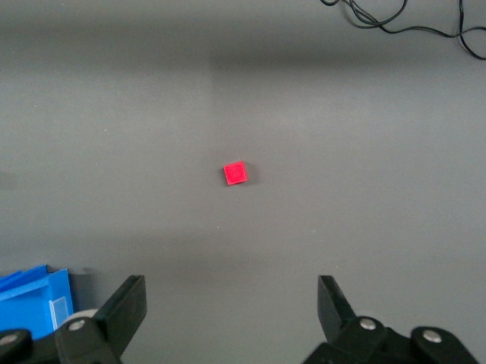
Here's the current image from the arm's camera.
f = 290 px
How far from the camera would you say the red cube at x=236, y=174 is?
approx. 56.2 centimetres
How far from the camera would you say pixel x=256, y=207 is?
approx. 59.0 centimetres
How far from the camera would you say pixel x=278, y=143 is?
approx. 57.6 centimetres
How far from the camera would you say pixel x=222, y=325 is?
approx. 60.9 centimetres
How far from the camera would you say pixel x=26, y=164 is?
approx. 59.1 centimetres
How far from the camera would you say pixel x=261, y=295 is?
approx. 60.0 centimetres
